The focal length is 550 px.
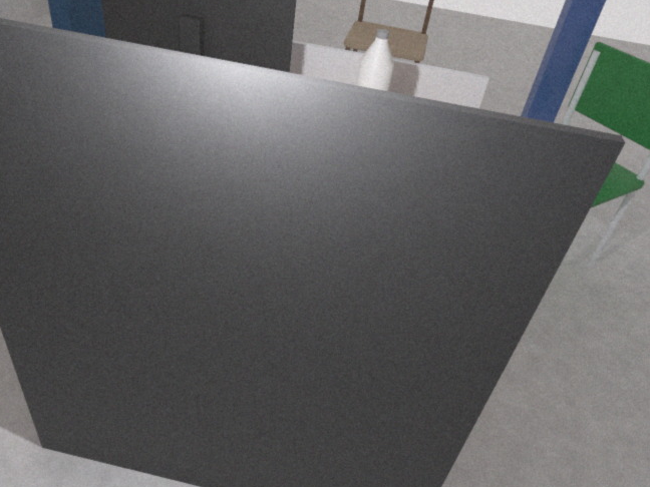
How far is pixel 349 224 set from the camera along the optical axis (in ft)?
2.81

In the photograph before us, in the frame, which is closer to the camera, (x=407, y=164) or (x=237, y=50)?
(x=407, y=164)

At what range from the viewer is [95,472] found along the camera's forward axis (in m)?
1.46

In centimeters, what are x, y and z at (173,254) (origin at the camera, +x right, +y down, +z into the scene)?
(-26.6, 1.8, 95.9)

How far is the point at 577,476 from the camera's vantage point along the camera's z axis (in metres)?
1.65

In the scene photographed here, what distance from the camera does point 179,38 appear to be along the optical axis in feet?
4.63

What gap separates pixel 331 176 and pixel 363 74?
675 millimetres

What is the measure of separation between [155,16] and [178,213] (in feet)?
2.46

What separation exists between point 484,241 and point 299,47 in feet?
3.80

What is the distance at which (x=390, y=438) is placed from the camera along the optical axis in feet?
3.89

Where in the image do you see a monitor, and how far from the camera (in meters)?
[197, 3], 1.344 meters

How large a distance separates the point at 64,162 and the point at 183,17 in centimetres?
64.3

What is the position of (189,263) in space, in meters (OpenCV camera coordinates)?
(-0.240, 0.034, 0.966)

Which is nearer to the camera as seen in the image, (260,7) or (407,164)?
(407,164)

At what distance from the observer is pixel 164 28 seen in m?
1.41

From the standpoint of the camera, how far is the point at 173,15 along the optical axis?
1378 mm

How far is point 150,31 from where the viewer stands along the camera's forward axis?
4.659 feet
